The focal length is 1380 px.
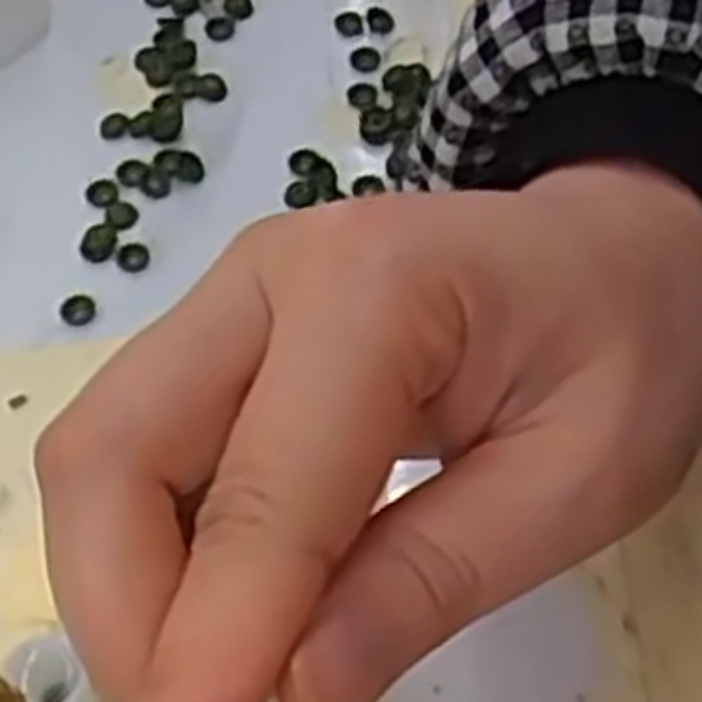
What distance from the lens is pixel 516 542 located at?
18.7 cm

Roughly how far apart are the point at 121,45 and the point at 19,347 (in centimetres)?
10.1

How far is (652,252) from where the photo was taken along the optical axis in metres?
0.22

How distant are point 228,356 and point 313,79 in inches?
7.63

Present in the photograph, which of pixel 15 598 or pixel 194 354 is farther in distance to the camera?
pixel 15 598

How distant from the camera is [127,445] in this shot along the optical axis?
0.579 ft

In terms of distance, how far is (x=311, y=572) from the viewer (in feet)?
0.56

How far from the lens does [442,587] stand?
0.592 feet

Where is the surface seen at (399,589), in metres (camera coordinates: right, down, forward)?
(0.006, 0.031, 0.179)

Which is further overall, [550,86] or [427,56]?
[427,56]

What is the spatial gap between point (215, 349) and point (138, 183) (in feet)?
0.56

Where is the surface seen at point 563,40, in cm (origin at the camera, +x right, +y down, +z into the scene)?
(4.0, -5.9, 25.9)

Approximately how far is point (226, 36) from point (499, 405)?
212 millimetres

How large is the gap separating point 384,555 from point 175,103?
0.21 metres

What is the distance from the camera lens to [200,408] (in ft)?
0.60

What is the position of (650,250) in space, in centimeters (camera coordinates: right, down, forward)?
(4.7, -1.6, 21.7)

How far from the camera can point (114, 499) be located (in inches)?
6.87

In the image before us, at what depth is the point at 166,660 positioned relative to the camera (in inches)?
6.52

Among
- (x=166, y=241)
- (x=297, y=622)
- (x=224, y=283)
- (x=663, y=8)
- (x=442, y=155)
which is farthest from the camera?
(x=166, y=241)

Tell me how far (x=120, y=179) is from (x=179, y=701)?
0.21 m

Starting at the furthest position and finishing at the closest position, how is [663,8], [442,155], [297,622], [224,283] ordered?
[442,155] → [663,8] → [224,283] → [297,622]

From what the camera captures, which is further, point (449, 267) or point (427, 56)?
point (427, 56)

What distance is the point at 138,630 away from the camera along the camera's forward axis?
171 millimetres
